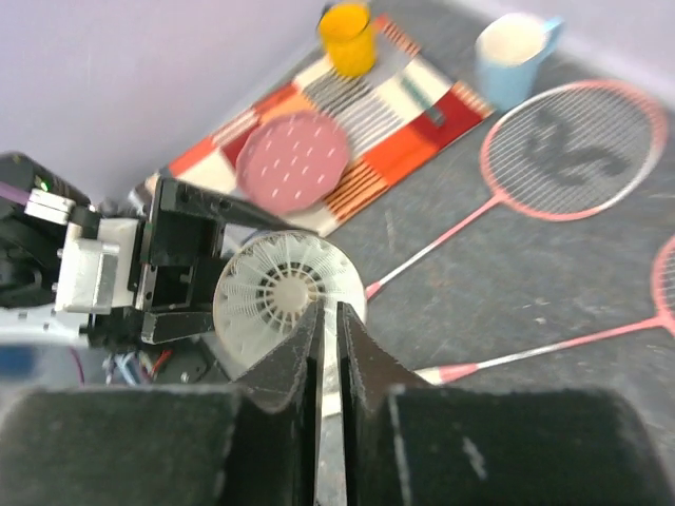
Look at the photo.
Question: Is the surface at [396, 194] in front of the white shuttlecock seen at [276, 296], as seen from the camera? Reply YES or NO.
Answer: NO.

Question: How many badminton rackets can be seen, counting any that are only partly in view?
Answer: Two rackets

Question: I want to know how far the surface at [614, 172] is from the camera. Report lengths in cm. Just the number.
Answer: 54.5

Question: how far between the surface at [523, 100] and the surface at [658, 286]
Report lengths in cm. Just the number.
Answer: 31.0

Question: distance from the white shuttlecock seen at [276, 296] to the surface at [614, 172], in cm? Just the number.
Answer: 55.3

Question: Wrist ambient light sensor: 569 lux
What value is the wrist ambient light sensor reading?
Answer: 569 lux

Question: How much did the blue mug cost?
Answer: The photo can't show what the mug cost, so I can't tell.

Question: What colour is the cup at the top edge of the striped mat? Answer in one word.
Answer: Yellow

